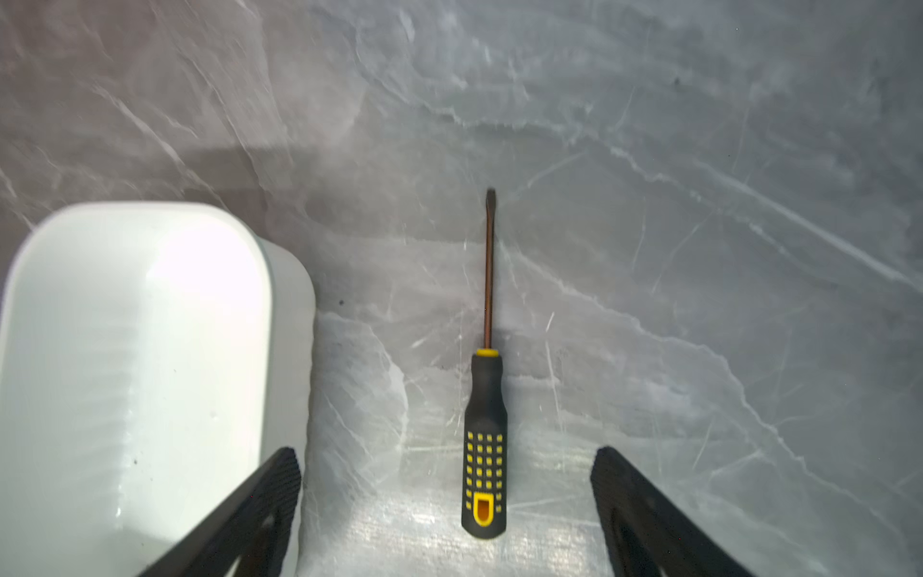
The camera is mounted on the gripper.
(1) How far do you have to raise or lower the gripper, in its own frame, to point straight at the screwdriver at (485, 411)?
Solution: It's 56 millimeters down in the gripper's frame.
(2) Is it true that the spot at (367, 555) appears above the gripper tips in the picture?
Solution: No.
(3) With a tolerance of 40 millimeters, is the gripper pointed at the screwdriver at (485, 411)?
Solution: No.
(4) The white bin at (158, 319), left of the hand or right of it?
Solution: Left!
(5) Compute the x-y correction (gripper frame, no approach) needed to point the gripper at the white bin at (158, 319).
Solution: Go 221 millimeters left and 40 millimeters down.
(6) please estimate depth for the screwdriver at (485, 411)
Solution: Close to 186 millimeters.
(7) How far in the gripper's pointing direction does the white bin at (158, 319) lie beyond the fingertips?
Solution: Something like 139 millimeters.
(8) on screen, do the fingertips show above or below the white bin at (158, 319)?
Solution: The fingertips appear below the white bin at (158, 319) in the image.
